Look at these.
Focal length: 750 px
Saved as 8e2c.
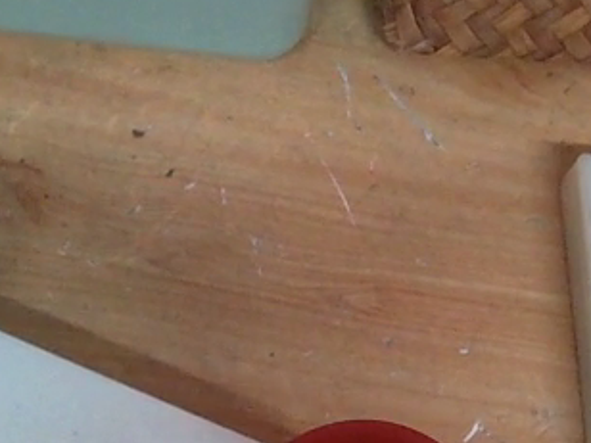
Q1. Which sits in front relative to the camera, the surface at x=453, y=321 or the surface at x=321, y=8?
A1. the surface at x=453, y=321

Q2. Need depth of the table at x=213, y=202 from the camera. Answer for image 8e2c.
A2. 0.225 m

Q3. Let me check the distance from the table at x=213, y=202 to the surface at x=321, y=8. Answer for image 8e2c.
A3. 0.084 m

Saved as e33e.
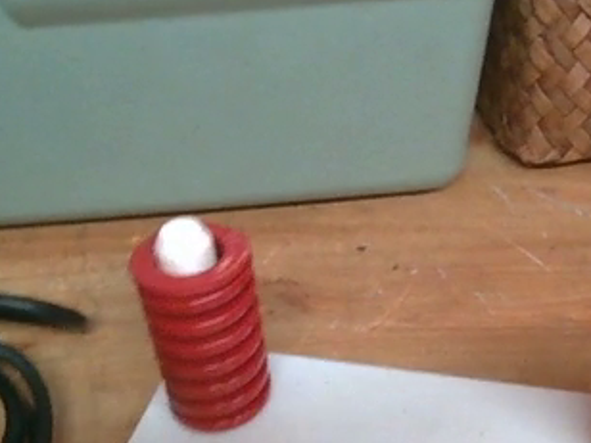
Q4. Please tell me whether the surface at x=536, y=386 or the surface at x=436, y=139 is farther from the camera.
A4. the surface at x=436, y=139

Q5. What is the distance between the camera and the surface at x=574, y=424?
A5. 0.193 m

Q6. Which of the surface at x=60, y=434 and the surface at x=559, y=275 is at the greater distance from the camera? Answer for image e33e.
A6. the surface at x=559, y=275

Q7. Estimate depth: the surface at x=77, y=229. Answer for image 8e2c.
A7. 0.219 m

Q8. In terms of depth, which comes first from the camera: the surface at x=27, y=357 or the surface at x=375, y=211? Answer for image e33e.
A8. the surface at x=27, y=357

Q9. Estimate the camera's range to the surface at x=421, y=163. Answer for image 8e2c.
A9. 0.235 m

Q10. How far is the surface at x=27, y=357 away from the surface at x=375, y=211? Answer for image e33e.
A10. 0.145 m

